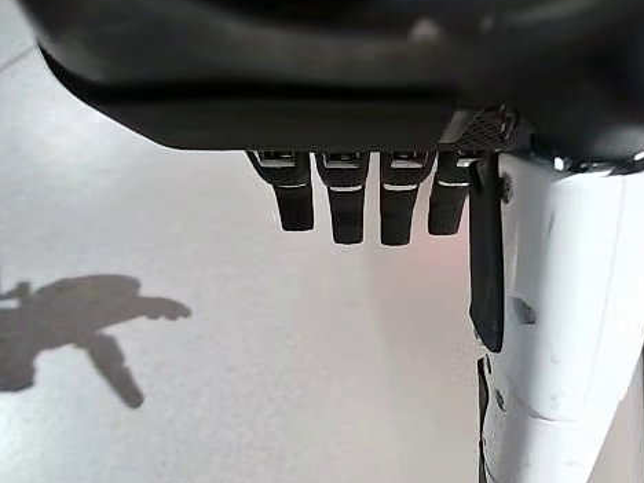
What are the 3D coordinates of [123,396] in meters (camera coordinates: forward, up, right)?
(0.589, -0.197, -0.247)

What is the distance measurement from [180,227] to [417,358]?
51.2cm

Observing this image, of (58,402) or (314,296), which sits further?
(314,296)

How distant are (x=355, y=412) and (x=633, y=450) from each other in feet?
3.533

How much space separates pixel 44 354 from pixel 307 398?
363mm

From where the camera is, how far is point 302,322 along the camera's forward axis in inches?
30.09

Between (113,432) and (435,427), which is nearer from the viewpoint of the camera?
(113,432)

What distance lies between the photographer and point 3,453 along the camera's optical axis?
0.511 metres

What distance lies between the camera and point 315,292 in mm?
799

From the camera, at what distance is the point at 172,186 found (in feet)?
2.325

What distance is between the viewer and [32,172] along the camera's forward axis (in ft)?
2.009

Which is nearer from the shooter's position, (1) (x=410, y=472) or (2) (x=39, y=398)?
(2) (x=39, y=398)

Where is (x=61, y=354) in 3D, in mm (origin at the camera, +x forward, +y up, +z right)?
(568, -136, -307)

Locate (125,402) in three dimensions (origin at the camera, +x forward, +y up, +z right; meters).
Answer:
(0.589, -0.204, -0.244)

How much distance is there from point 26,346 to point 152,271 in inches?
6.49

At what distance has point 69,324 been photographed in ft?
1.912

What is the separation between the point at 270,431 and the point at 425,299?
1.435 ft

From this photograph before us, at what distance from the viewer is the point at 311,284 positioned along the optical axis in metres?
0.798

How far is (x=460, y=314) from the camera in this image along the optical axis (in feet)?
3.261

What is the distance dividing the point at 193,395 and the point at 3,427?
0.203 metres

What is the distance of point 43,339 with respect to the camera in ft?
1.851
